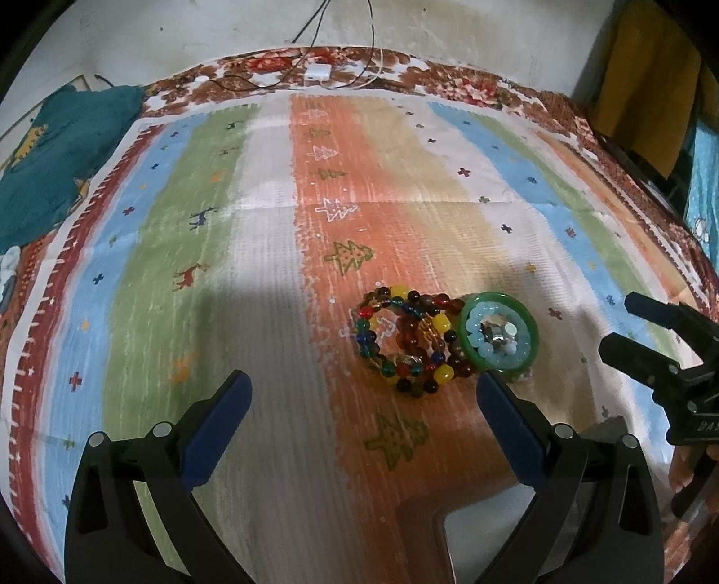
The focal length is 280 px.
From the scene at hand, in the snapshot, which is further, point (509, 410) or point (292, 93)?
point (292, 93)

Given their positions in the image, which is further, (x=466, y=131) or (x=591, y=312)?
(x=466, y=131)

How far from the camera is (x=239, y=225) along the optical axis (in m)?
0.24

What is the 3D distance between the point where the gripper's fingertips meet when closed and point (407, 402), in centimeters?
6.0

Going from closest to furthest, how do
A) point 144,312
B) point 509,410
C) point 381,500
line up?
point 509,410, point 381,500, point 144,312

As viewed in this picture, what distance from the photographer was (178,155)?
319 millimetres

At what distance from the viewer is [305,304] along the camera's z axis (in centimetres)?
20.4

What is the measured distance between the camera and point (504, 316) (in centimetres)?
20.3

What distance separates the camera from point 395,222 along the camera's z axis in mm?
267

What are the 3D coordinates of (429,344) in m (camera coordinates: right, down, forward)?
(0.045, 0.033, 0.186)

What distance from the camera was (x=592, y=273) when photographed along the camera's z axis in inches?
10.74

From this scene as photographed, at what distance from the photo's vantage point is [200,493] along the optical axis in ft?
0.37

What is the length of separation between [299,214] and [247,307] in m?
0.11

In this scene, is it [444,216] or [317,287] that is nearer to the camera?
[317,287]

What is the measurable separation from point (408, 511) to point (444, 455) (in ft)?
0.14

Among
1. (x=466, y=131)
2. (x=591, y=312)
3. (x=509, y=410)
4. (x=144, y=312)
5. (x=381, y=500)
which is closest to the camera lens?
(x=509, y=410)

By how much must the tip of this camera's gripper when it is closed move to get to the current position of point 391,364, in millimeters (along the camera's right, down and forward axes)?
(17, 8, 41)

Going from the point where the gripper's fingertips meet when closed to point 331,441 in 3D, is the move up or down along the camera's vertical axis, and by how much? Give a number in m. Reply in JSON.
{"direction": "down", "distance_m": 0.053}

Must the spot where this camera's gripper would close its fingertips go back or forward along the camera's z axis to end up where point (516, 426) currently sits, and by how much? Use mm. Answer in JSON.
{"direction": "back", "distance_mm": 59}

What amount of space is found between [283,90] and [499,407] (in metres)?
0.69

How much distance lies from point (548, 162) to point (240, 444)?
0.70m

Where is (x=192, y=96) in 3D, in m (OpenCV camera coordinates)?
(-0.441, -0.515, 0.465)

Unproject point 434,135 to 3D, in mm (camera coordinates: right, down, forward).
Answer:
(124, -285, 417)

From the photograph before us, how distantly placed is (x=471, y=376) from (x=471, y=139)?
0.45 metres

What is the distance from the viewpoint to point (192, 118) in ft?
1.33

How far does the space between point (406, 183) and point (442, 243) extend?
102mm

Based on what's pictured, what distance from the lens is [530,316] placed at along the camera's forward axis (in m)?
0.20
